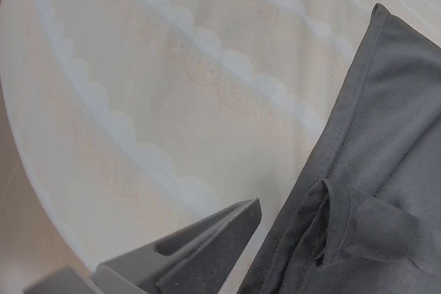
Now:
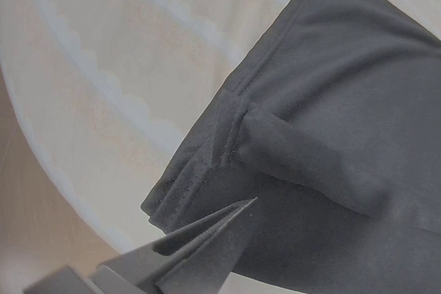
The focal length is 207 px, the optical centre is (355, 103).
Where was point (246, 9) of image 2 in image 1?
[314, 66]
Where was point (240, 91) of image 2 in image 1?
[326, 168]
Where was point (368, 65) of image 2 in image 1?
[436, 121]
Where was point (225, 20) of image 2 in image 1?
[294, 79]
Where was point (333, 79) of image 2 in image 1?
[411, 143]
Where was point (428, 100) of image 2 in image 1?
out of view
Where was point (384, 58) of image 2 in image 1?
out of view
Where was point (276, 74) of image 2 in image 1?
[360, 144]
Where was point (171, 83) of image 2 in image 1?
[242, 162]
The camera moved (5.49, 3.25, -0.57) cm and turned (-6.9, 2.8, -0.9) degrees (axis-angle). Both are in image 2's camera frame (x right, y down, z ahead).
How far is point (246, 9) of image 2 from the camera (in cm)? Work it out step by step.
Same point in image 1: (314, 66)
Lens distortion: too large to triangulate
Depth ≈ 15.5 cm
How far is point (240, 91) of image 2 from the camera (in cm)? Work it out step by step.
Same point in image 1: (326, 168)
Lens distortion: too large to triangulate
Depth ≈ 13.1 cm
